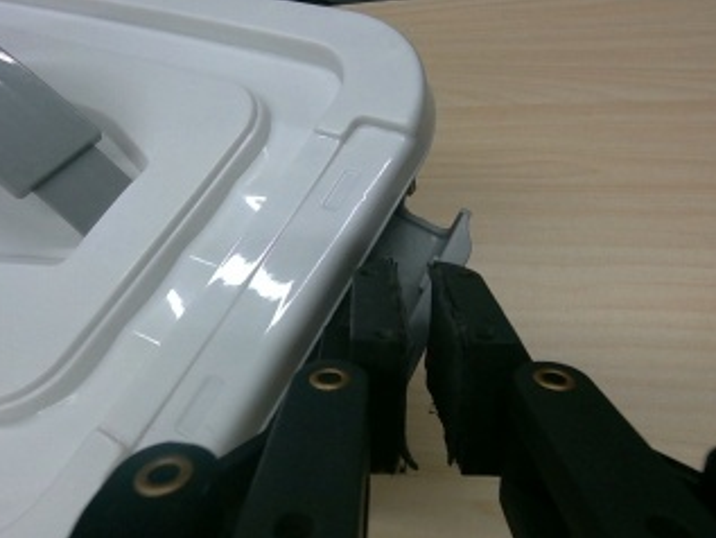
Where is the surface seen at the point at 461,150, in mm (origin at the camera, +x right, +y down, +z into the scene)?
(60, -68, 280)

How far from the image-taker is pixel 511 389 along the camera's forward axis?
0.071 meters

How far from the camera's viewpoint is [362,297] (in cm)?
8.7

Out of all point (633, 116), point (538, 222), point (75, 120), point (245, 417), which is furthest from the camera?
point (633, 116)

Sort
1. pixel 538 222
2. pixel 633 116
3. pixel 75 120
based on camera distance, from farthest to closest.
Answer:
pixel 633 116, pixel 538 222, pixel 75 120

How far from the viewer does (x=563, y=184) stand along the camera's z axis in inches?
10.07

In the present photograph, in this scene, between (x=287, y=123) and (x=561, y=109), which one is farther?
(x=561, y=109)

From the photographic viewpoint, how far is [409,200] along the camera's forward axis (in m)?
0.269

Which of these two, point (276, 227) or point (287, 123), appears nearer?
point (276, 227)

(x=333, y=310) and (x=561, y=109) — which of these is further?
(x=561, y=109)

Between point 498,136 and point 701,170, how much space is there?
0.341ft

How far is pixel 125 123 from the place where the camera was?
135 mm

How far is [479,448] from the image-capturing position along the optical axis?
7.7 cm

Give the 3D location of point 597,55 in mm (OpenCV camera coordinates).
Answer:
(149, -133, 300)

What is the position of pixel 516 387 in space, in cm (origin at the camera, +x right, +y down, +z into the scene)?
(2.3, 1.7, 6.9)

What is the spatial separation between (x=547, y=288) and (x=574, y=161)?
8.0 cm

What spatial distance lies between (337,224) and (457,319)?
0.030 m

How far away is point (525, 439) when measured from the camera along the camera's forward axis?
65 millimetres

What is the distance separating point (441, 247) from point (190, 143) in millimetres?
68

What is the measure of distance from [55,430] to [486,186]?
227mm

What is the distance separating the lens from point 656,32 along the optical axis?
0.301 m

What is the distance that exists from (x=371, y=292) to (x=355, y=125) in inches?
1.65

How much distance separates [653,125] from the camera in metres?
0.263
